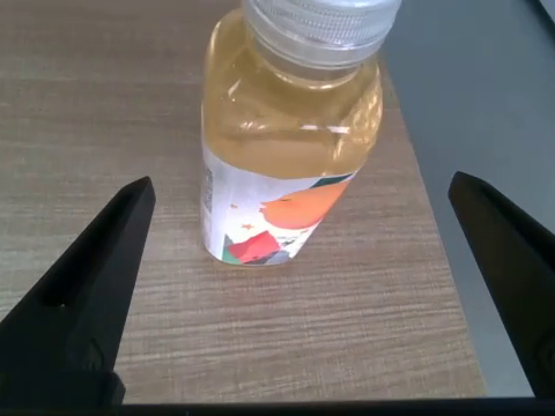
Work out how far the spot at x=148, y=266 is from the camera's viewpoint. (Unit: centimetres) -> Roughly 22.3 cm from the viewpoint.
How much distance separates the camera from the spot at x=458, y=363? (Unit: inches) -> The camera is 9.4 in from the spot at x=458, y=363.
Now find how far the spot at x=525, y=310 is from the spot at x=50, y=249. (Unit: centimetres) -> My estimate is 22.8 cm.
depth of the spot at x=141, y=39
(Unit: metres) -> 0.290 m from the camera.
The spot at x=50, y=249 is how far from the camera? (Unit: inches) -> 8.5 in or so.
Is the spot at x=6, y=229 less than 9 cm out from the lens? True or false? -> False.
